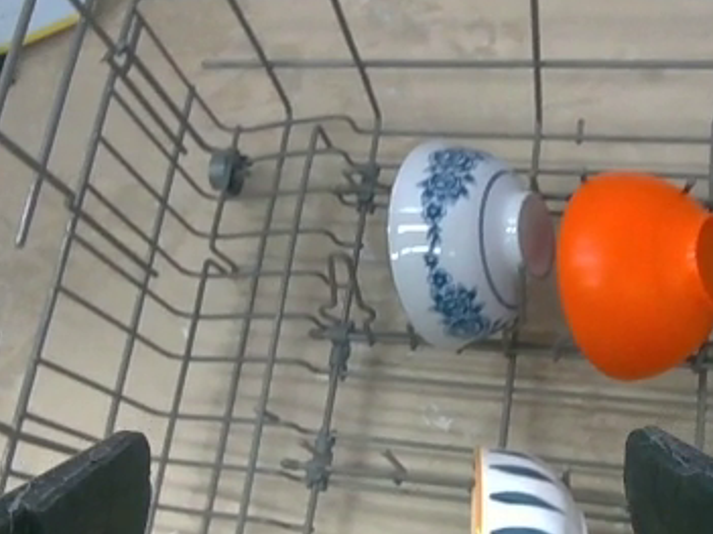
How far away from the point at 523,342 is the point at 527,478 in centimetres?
16.4

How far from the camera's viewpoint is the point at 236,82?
658 millimetres

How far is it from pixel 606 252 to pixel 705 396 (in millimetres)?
143

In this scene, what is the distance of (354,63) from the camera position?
607mm

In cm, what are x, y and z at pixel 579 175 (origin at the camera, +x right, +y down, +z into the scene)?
(14.8, -6.0, 53.3)

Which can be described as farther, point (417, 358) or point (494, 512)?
point (417, 358)

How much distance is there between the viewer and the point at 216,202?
61.5 centimetres

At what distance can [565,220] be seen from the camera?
0.40 metres

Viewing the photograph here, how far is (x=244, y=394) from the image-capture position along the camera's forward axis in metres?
0.54

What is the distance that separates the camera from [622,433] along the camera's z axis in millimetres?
470

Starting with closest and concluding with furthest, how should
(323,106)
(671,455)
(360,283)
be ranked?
(671,455), (360,283), (323,106)

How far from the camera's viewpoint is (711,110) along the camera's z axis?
1.778 feet

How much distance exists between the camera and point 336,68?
63.7cm

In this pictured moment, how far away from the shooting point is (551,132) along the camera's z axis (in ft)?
1.85

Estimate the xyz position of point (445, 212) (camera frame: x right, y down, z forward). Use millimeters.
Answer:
(46, -27, 414)

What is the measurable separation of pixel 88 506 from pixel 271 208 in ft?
1.59

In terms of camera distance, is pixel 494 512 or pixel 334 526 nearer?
pixel 494 512

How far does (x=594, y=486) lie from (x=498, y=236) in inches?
6.59

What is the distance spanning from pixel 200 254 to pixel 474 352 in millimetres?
221

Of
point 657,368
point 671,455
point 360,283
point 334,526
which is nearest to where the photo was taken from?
point 671,455

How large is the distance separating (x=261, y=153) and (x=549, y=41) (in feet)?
0.75

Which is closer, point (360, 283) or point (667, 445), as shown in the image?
point (667, 445)

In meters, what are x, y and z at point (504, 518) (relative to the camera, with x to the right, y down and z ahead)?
(0.064, 0.108, 0.332)
